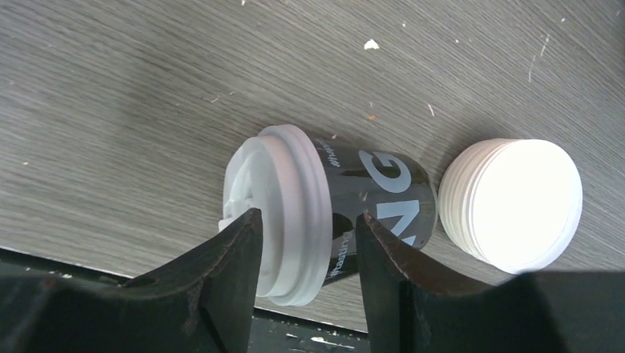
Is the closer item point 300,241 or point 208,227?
point 300,241

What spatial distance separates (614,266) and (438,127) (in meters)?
0.293

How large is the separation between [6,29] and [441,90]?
25.0cm

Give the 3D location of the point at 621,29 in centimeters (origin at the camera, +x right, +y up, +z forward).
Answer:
(26.5, 12.6, 29.2)

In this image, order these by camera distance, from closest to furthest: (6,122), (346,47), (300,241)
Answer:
(300,241)
(6,122)
(346,47)

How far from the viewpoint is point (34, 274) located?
7.40 inches

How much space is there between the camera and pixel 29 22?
0.164 meters

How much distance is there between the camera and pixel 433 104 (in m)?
0.247

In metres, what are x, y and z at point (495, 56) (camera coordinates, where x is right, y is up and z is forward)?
(0.137, 0.090, 0.256)

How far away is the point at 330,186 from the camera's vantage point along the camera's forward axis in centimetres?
15.3

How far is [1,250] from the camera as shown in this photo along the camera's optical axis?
18.1cm

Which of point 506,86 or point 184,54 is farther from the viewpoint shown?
point 506,86

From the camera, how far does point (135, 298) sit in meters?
0.045

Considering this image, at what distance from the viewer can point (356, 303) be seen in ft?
0.867

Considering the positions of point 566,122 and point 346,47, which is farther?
point 566,122

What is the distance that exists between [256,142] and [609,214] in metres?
0.379

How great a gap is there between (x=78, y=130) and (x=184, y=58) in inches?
2.64

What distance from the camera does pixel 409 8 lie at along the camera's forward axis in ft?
0.740

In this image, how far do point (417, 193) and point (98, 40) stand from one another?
188 mm

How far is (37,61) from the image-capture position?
0.552 ft

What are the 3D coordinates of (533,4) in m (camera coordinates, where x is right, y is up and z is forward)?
(0.166, 0.129, 0.257)

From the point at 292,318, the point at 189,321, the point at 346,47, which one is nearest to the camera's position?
the point at 189,321

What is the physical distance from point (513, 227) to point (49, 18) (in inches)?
11.44
